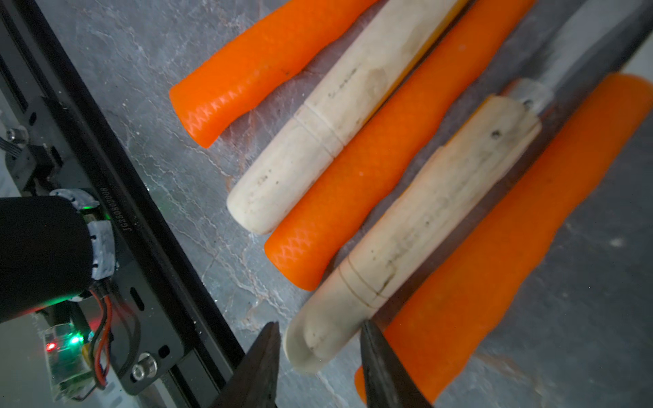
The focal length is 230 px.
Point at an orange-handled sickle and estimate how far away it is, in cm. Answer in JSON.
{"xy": [366, 170], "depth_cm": 9.1}
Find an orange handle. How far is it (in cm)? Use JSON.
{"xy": [266, 55], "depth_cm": 10.1}
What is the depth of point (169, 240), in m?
0.150
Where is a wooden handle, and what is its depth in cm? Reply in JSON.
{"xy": [463, 169], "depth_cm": 7.9}
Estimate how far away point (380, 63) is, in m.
0.081
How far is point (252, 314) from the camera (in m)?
0.134
